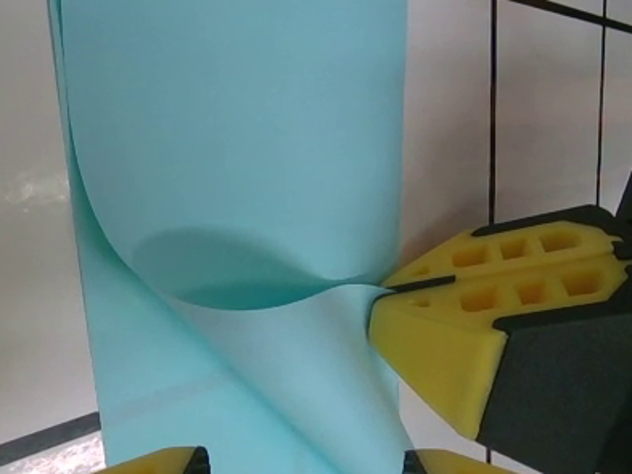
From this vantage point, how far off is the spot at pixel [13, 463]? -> 110 mm
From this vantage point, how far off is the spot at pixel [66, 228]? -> 114 mm
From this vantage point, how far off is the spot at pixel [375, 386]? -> 182 mm
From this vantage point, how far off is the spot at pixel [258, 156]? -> 146 mm
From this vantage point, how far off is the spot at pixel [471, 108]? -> 212 mm
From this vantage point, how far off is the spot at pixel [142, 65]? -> 123 mm
